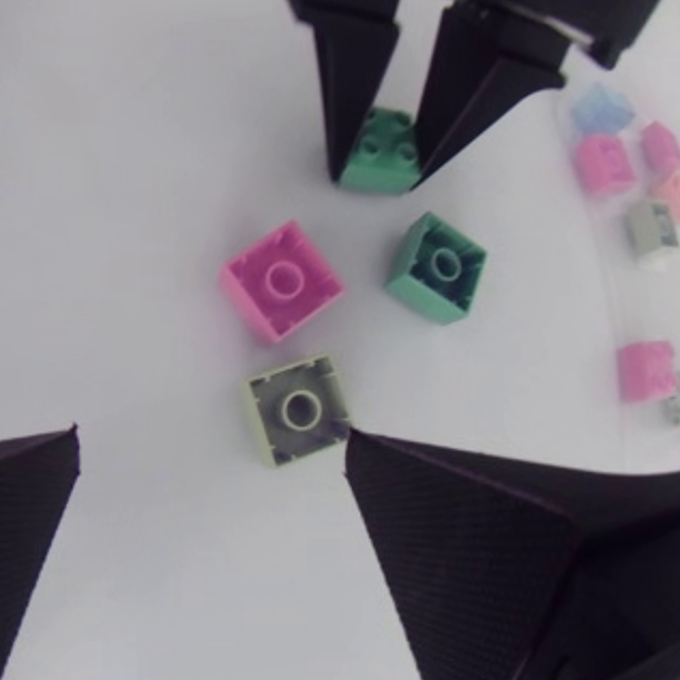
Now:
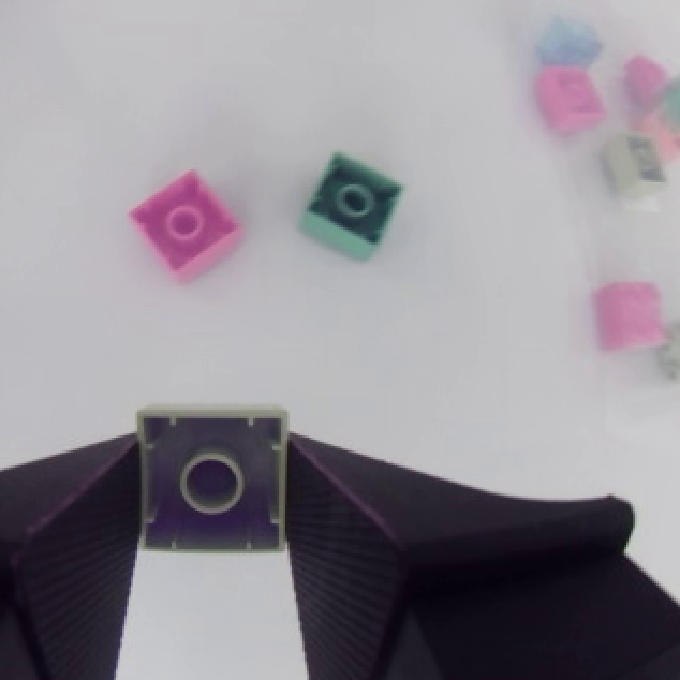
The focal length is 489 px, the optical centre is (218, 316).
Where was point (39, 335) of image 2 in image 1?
[102, 399]
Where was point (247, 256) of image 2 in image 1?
[335, 316]
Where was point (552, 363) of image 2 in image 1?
[587, 417]
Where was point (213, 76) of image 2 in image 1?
[287, 112]
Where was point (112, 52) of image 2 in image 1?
[173, 70]
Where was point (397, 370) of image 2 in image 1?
[470, 431]
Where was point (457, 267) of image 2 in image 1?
[517, 330]
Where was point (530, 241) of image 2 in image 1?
[572, 304]
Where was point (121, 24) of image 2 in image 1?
[180, 39]
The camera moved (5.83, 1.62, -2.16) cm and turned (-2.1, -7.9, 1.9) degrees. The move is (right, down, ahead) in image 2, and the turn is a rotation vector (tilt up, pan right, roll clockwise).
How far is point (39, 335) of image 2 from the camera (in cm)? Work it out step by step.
Same point in image 1: (102, 399)
Lens distortion: too large to triangulate
Depth by eye ≈ 19.5 cm
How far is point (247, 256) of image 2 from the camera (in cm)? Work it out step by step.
Same point in image 1: (335, 316)
Lens distortion: small
Corrected for the turn = (335, 316) rotated by (2.1, 7.9, -1.9) degrees = (409, 292)
Parallax in x = 409 - 247 = 162 px
Pixels from centre = 409 - 218 = 191 px
Depth = (focal length * move right - pixels from centre * move ahead) / parallax = (489 * 5.83 - 191 * (-2.16)) / 162 = (2850.87 - (-412.56)) / 162 = 3263.43 / 162 = 20.1 cm
